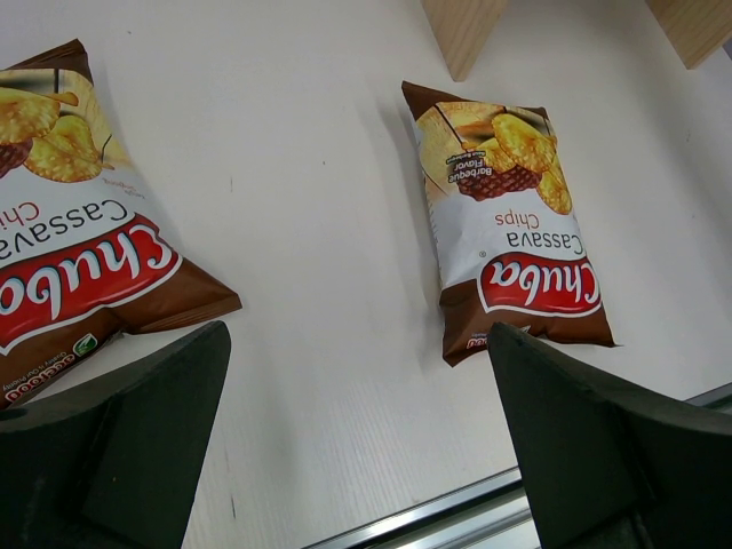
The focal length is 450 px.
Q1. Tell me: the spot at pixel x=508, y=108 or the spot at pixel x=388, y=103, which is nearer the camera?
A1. spot at pixel x=508, y=108

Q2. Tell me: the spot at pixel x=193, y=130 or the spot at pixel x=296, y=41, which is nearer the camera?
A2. spot at pixel x=193, y=130

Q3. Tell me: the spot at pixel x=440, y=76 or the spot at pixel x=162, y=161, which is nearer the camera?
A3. spot at pixel x=162, y=161

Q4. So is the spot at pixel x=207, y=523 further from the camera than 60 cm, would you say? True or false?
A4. False

